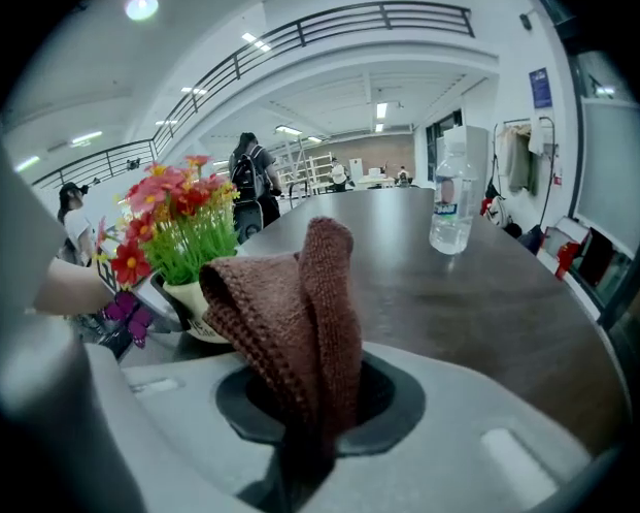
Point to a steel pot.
not visible
How far is the pot from me, looking through this camera? (Unit: mm) Just the number.
124
